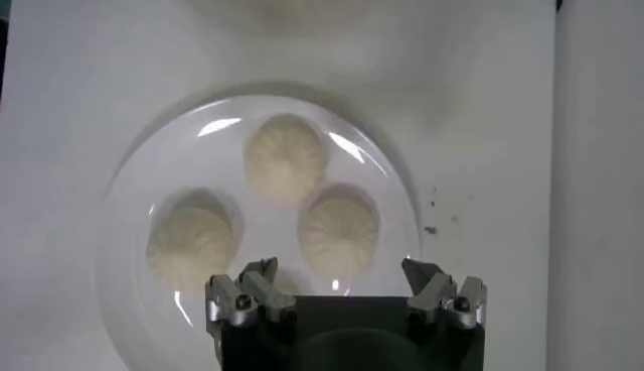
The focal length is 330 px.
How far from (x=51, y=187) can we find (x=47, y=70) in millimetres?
116

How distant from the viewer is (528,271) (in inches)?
14.86

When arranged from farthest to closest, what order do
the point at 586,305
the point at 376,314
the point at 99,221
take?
1. the point at 586,305
2. the point at 99,221
3. the point at 376,314

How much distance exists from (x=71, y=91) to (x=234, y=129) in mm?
168

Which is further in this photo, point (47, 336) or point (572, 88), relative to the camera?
point (572, 88)

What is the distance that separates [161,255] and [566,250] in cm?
44.0

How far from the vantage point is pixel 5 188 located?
0.313m

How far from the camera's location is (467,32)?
0.379 meters

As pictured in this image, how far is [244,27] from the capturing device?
347mm

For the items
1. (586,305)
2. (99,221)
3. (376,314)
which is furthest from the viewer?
(586,305)

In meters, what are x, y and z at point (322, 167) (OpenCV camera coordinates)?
(-0.003, -0.020, 0.339)

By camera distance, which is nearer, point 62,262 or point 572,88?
point 62,262

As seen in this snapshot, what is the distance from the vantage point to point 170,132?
0.308m

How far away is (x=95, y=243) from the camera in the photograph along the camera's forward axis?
321mm

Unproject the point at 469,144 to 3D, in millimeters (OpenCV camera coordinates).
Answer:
(163, -48, 374)

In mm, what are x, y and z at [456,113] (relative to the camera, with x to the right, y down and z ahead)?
(148, -83, 373)

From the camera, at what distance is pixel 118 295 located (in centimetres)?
30.4

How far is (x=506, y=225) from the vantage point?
14.81 inches

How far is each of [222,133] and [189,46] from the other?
0.103 metres

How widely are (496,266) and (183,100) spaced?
0.386 meters

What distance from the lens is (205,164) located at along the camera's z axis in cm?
32.4

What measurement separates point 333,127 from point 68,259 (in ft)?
0.946
